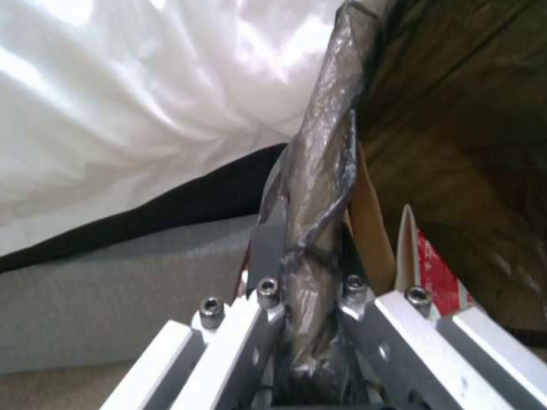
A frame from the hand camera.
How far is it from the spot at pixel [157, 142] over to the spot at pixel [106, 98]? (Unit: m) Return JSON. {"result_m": 0.057}
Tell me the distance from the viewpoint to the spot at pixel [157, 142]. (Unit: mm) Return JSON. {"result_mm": 308}
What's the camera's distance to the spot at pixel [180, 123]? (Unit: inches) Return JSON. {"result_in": 12.1}
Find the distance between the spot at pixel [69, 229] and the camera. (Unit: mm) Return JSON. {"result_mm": 330}
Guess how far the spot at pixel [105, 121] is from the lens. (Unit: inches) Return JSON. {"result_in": 10.9}
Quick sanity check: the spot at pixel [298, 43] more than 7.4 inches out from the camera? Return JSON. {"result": true}
